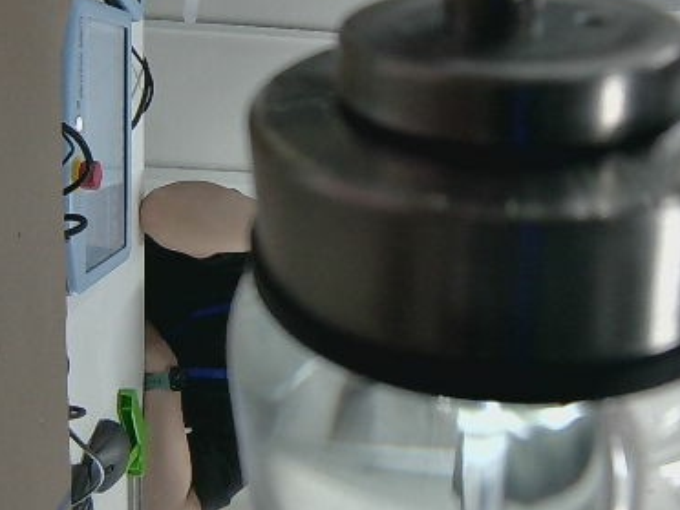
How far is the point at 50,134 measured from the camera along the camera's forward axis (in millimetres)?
550

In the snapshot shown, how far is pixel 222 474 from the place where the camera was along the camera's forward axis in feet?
4.61

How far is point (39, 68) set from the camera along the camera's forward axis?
0.52 metres

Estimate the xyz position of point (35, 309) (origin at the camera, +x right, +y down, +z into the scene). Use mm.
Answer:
(-189, 34, 545)

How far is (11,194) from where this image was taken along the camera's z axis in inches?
19.46

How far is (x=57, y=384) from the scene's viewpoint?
23.55 inches

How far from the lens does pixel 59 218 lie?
57.7 centimetres

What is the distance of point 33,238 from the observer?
0.53 meters

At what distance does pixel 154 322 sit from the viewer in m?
1.42

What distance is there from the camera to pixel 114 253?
1.03m
